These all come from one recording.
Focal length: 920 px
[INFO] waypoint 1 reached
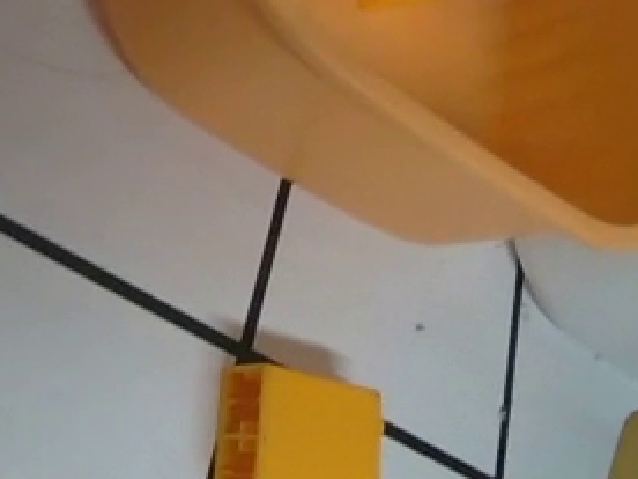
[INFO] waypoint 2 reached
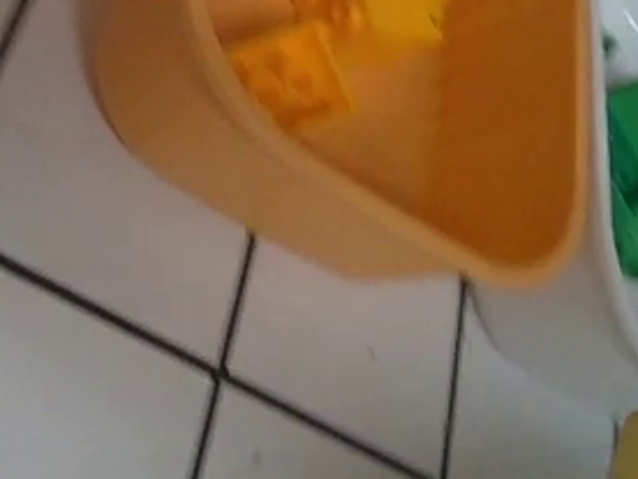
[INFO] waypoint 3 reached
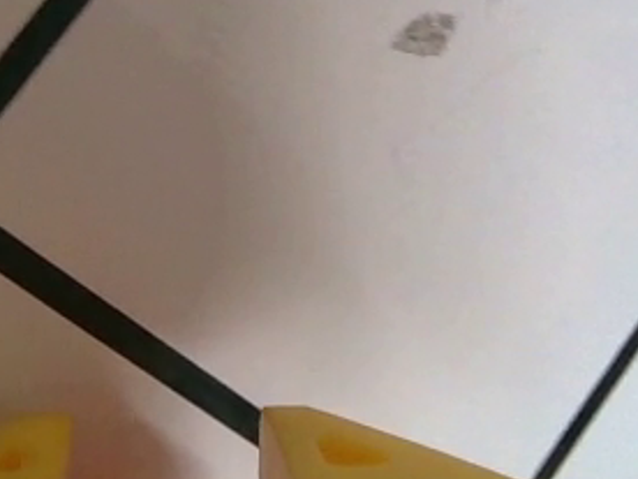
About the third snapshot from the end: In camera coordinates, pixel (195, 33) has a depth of 18.8 cm.
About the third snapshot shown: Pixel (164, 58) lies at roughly 9.5 cm from the camera.
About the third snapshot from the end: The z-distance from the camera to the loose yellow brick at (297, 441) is 21.4 cm.
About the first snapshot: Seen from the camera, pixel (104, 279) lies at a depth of 20.2 cm.
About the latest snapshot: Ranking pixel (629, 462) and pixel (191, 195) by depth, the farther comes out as pixel (629, 462).
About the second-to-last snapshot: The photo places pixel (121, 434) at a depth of 24.9 cm.
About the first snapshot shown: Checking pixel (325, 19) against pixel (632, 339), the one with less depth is pixel (325, 19).
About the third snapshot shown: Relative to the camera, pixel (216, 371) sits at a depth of 11.0 cm.
